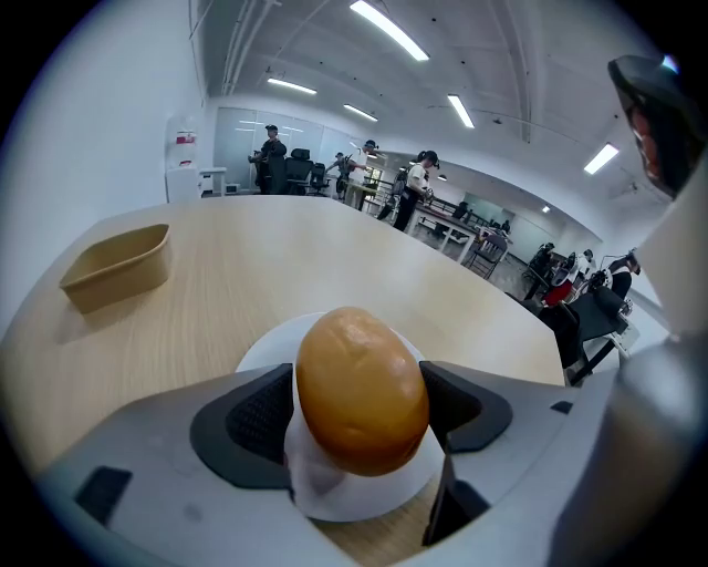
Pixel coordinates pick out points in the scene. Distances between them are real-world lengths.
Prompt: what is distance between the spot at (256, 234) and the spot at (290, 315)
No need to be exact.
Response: Approx. 9 inches

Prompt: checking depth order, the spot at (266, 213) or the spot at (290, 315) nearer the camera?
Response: The spot at (290, 315)

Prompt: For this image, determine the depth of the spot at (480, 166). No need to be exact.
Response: Approx. 122 inches

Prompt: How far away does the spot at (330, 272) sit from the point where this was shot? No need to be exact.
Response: Approx. 9 inches

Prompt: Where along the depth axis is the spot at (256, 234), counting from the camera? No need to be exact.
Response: Approx. 11 inches

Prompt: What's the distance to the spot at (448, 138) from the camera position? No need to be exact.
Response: Approx. 128 inches

